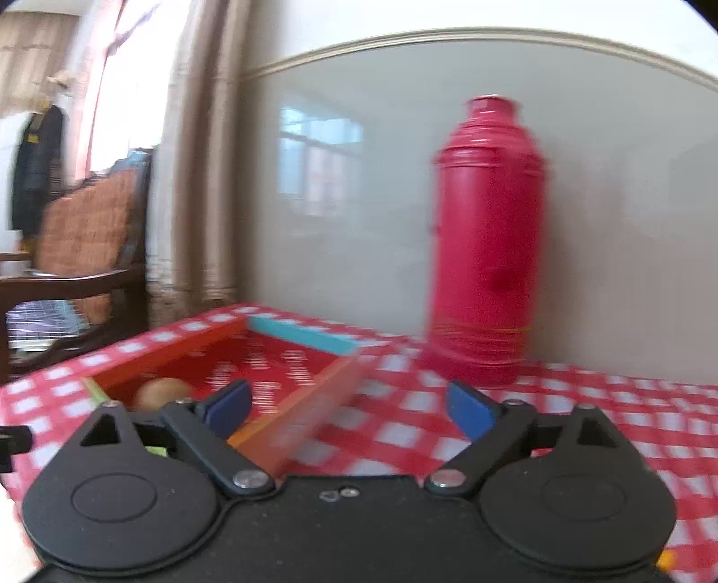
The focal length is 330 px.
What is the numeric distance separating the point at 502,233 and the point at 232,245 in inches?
22.88

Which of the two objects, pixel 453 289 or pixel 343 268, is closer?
pixel 453 289

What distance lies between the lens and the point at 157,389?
10.05 inches

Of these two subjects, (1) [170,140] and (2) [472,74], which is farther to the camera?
(1) [170,140]

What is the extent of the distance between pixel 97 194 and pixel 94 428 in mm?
1195

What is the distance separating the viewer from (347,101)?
1.769 feet

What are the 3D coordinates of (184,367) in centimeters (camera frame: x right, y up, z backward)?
(-18.2, -7.0, -33.0)

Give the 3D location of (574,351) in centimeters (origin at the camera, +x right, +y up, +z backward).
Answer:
(35.0, -7.4, -43.5)

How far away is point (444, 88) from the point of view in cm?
45.3

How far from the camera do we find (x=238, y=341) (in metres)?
0.405

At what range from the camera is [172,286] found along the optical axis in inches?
24.76

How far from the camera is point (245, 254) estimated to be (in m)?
0.721

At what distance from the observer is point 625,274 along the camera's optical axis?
37.7cm

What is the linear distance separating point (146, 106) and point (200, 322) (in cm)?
115.0

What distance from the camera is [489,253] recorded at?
0.335 meters

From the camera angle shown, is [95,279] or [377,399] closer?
[377,399]

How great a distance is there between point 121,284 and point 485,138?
2.555 ft

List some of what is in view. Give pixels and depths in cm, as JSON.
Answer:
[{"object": "box", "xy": [310, 404], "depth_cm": 26.3}, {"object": "tall red thermos flask", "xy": [487, 251], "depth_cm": 33.6}, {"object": "brown fruit", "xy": [162, 393], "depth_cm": 25.3}]
